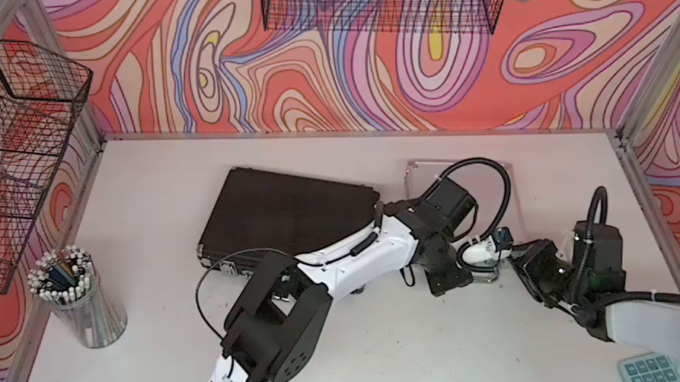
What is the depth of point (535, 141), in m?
1.241
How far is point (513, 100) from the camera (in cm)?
120.3
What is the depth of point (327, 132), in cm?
125.9
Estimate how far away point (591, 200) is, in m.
0.766
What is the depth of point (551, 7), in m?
1.039
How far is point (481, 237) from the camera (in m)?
0.858
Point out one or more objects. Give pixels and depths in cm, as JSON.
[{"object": "silver pencil cup", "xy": [74, 290], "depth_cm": 79.0}]
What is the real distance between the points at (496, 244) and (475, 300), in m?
0.159
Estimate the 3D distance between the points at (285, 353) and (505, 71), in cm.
80.4
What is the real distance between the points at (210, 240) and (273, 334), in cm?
40.8
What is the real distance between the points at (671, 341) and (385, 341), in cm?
44.8
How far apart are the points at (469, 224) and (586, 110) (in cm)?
58.0
